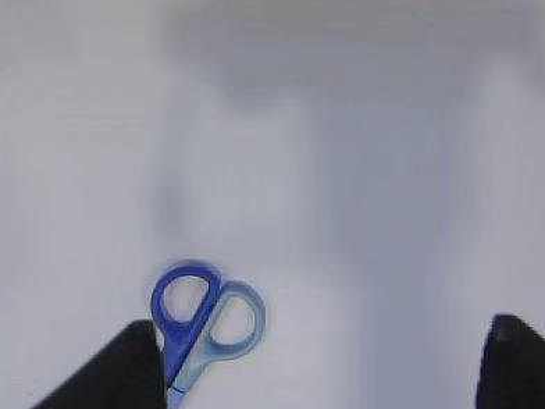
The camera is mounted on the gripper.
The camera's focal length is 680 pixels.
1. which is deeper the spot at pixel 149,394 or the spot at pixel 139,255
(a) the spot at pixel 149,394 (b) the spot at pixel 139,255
(b)
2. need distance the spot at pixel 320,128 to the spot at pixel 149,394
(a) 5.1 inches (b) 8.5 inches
(b)
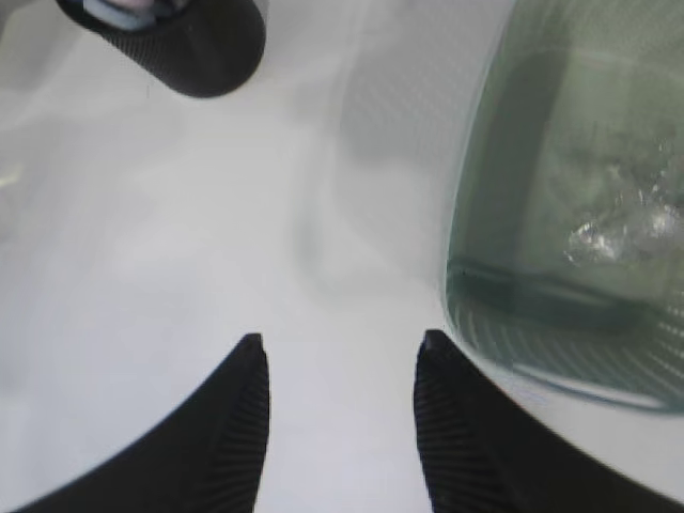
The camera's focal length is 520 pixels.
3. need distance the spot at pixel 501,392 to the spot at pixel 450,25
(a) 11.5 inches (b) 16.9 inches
(a)
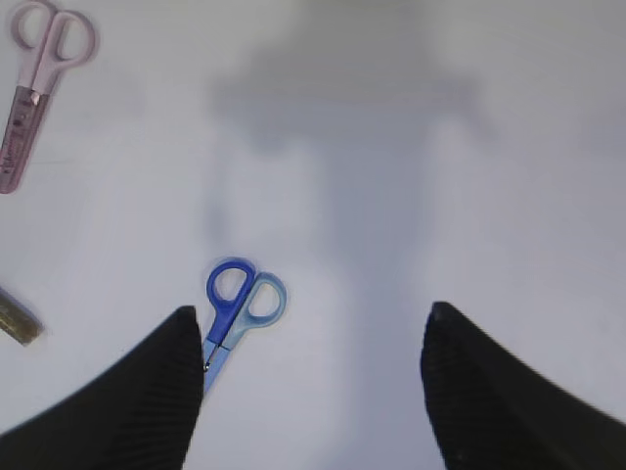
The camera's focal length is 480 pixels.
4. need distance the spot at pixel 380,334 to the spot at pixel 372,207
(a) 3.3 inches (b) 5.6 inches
(a)
